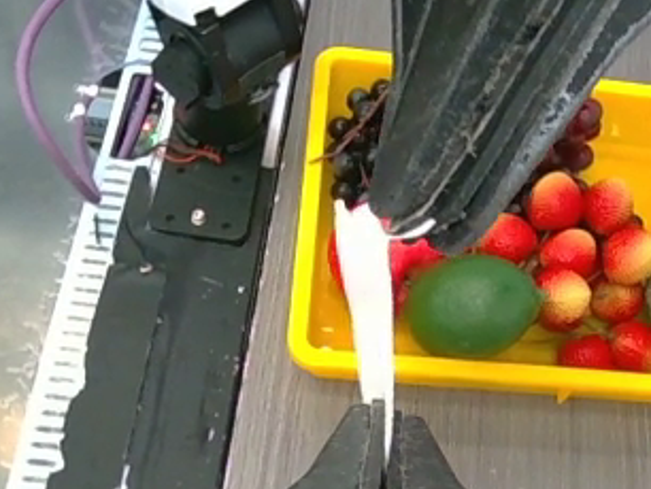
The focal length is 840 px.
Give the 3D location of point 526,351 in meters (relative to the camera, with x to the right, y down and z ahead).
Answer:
(0.140, 0.074, 0.566)

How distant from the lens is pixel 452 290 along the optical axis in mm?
499

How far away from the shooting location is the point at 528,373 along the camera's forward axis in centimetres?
50.6

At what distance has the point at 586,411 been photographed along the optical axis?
56.1cm

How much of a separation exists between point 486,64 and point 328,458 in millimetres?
65

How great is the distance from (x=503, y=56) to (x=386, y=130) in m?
0.027

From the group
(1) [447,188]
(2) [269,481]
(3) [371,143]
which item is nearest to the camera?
(1) [447,188]

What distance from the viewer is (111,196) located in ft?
2.036

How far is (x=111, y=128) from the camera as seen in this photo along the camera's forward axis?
65.1cm

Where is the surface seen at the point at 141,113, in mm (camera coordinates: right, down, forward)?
(-138, -97, 658)

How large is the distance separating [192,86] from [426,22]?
410 mm

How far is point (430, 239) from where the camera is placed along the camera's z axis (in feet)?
0.493

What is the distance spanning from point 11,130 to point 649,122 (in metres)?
0.480

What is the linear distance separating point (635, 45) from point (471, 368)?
37.6 cm

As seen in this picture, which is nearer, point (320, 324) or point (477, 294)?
point (477, 294)

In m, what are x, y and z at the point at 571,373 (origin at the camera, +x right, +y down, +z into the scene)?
(0.153, 0.080, 0.505)

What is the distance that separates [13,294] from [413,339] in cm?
27.2

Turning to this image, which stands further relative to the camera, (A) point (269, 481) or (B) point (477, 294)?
(A) point (269, 481)

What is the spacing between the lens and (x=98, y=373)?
1.825 feet

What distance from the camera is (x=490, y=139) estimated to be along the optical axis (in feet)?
0.450

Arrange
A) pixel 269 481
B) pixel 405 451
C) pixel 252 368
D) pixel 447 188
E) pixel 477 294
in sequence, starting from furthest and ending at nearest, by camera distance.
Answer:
pixel 252 368 → pixel 269 481 → pixel 477 294 → pixel 447 188 → pixel 405 451

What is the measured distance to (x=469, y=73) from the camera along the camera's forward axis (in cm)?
13.2

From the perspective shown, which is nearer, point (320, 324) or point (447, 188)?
point (447, 188)
